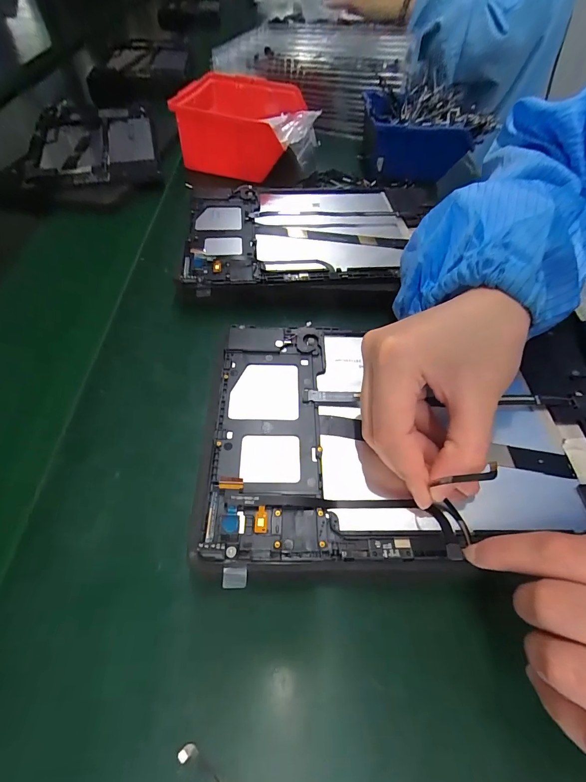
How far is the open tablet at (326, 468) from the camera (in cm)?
21.8
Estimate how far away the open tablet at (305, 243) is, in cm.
33.1
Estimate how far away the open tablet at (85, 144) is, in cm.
45.1
